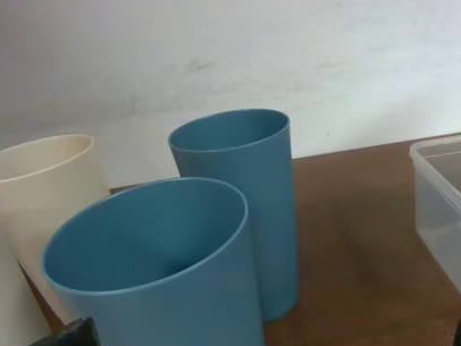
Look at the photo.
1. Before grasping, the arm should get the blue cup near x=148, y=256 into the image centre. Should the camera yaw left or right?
Left.
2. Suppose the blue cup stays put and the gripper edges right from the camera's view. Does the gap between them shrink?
No.
